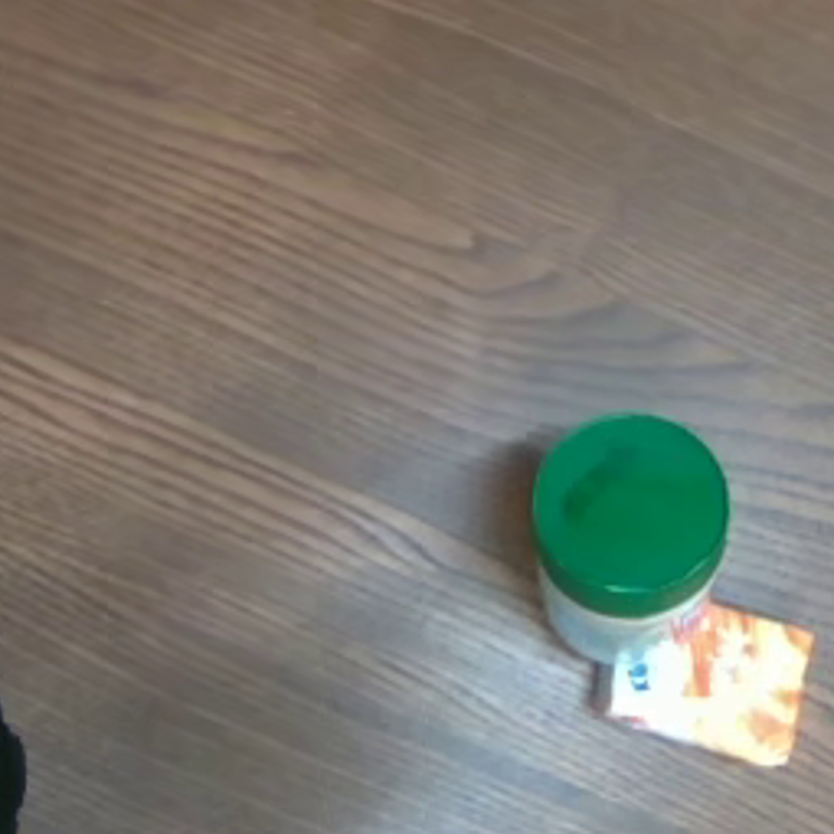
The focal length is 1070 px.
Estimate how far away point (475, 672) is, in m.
0.417
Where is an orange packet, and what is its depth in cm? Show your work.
Pixel: (704, 691)
Opposite edges: (632, 654), (798, 702)
Size in the image = sqrt((798 - 632)^2 + (702 - 654)^2) = 173 px
Physical size ≈ 6.8 cm
Distance from the camera = focal length * physical size / size in the image = 1070 * 6.8 / 173 = 42.1 cm
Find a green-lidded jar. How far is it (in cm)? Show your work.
Pixel: (632, 488)
Opposite edges: (631, 417), (631, 649)
Size in the image = 649 - 417 = 232 px
Physical size ≈ 8.2 cm
Distance from the camera = focal length * physical size / size in the image = 1070 * 8.2 / 232 = 37.8 cm
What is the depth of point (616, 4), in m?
0.499
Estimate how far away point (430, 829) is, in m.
0.401
